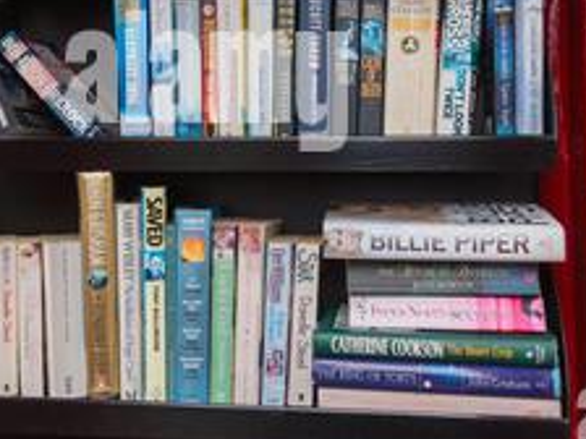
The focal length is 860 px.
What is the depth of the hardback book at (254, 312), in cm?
135.6
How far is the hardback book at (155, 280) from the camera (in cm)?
137.2
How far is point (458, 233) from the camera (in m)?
1.283
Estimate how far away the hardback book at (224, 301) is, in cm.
136.0
